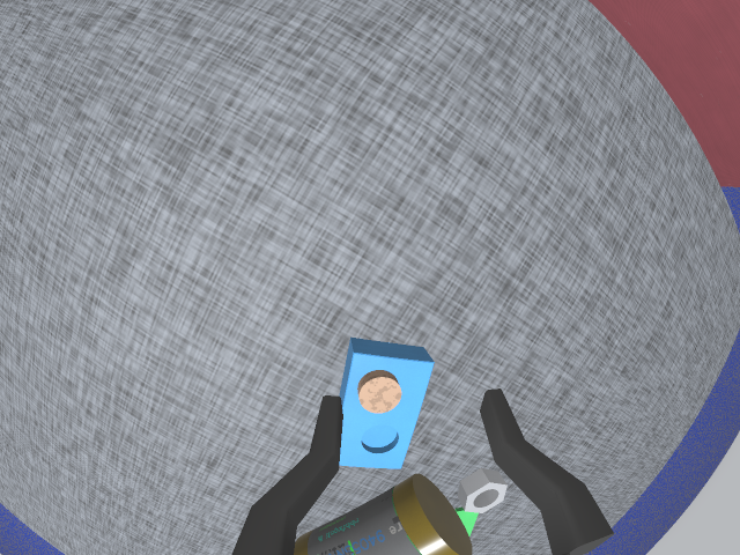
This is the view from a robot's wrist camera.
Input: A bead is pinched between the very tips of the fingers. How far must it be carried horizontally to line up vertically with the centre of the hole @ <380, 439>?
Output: 0.042 m.
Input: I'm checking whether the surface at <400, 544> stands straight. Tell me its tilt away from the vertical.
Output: 41°.
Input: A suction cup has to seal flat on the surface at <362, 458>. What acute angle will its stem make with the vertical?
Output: 0°.
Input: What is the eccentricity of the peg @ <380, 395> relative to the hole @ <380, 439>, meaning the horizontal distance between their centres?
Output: 0.034 m.
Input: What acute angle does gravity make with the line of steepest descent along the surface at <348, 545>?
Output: 18°.
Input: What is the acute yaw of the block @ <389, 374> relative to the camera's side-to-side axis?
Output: 79°.
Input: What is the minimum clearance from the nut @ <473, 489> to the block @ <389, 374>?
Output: 0.066 m.
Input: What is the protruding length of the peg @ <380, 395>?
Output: 0.008 m.
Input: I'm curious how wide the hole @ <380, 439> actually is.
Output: 0.021 m.
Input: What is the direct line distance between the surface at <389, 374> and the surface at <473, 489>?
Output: 0.127 m.
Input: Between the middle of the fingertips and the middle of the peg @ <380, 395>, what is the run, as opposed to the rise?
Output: 0.013 m.
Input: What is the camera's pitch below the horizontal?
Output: 77°.
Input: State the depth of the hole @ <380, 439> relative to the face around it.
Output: 0.005 m.
